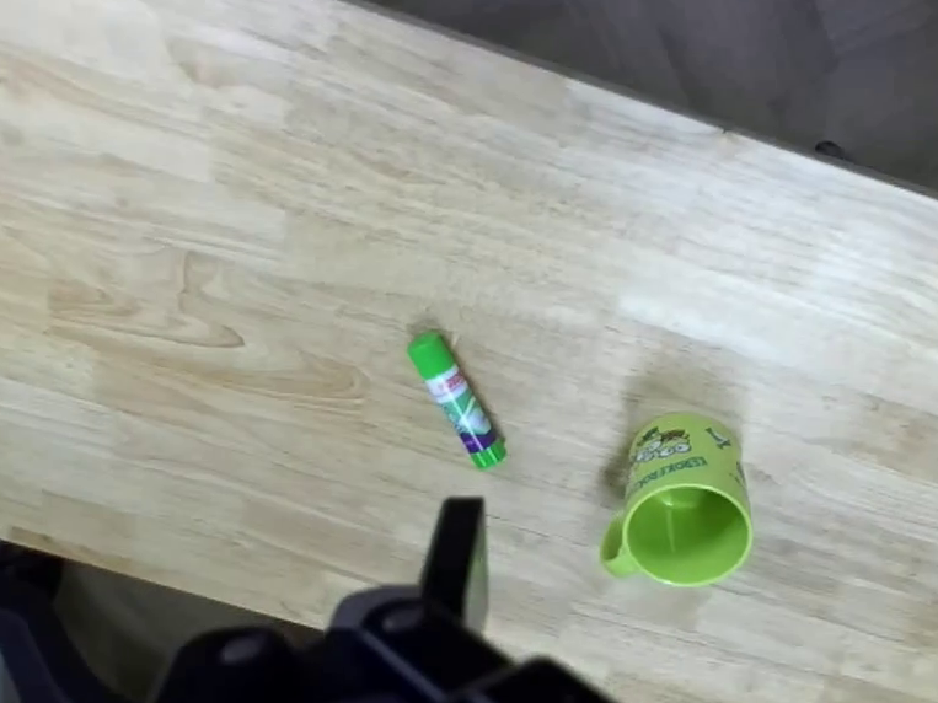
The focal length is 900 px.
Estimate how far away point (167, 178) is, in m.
0.603
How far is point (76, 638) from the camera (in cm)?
185.0
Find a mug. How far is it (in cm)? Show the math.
Location: (676, 538)
Opposite edges: (665, 582), (713, 419)
Size in pixels = sqrt((713 - 665)^2 + (582 - 419)^2) = 170 px
True size ≈ 12.0 cm
Distance = focal length * true size / size in pixels = 900 * 12.0 / 170 = 63.5 cm
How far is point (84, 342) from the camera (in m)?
0.673
